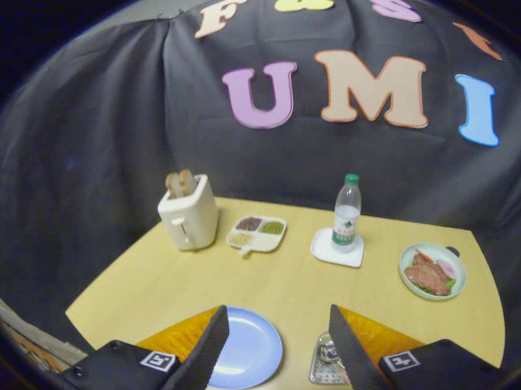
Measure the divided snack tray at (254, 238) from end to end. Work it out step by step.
Real span ~ 16.1 cm
Opposite edges: (230, 229), (282, 236)
Apparent span = sqrt((282 - 230)**2 + (236 - 229)**2) = 52 px
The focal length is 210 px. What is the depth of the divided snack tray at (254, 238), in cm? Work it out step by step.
Distance from the camera = focal length * real span / apparent span = 210 * 16.1 / 52 = 65.0 cm
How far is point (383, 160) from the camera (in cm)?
58.9
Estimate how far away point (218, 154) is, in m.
0.802
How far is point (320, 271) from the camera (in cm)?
50.0
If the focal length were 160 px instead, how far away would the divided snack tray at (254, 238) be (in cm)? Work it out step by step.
Distance from the camera = focal length * real span / apparent span = 160 * 16.1 / 52 = 49.5 cm
